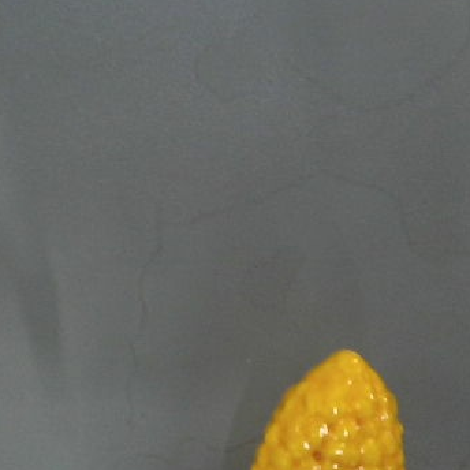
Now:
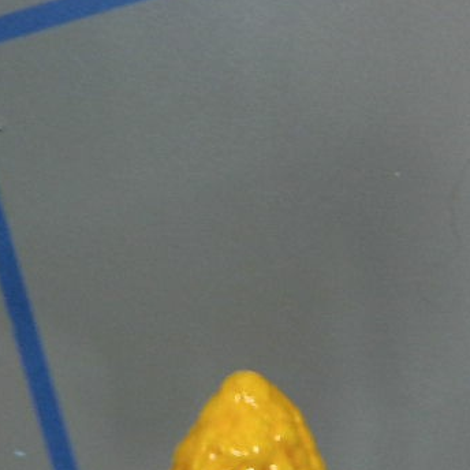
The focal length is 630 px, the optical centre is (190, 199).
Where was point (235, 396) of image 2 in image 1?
moved
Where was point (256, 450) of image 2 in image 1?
moved
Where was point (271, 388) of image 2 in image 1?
moved
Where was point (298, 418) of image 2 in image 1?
moved
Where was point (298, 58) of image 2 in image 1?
out of view
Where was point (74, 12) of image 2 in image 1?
out of view
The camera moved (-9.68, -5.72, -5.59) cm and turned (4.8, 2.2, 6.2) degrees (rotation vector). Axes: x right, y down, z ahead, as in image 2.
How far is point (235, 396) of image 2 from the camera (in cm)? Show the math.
Match in image 1: it moved, so can't triangulate
Depth: about 13.6 cm
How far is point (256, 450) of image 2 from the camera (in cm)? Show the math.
Match in image 1: it moved, so can't triangulate
Depth: about 12.7 cm
